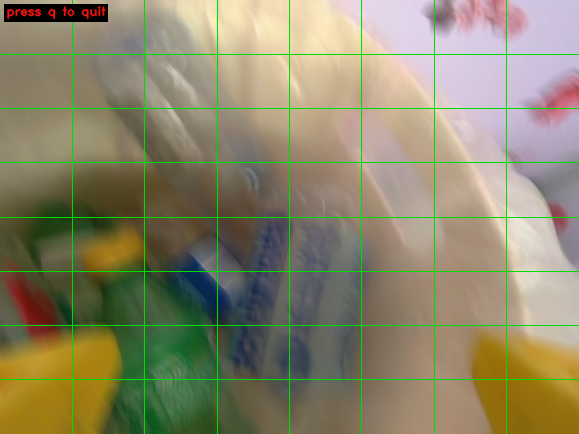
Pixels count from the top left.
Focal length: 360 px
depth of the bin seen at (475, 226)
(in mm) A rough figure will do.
around 154 millimetres
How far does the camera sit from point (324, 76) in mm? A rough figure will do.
around 187 millimetres
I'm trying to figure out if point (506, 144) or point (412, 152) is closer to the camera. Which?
point (412, 152)
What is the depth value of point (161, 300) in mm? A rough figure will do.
around 178 millimetres
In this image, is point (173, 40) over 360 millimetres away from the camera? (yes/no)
no
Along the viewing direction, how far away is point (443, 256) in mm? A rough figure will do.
around 165 millimetres
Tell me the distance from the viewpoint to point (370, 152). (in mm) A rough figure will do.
around 193 millimetres
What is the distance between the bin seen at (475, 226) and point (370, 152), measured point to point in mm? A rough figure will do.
around 66 millimetres
